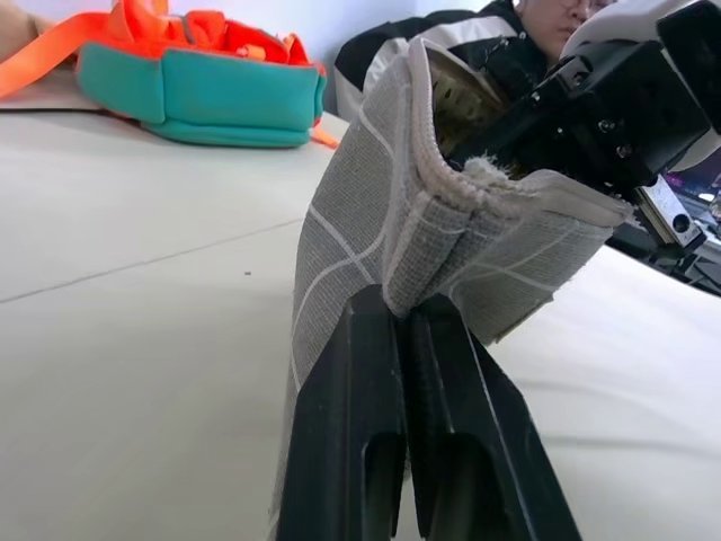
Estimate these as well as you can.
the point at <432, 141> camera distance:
6.8 cm.
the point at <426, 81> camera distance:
8.6 cm.
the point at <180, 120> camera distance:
46.6 cm.
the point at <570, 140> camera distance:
14.5 cm.
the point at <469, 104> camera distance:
16.0 cm.
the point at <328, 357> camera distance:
6.6 cm.
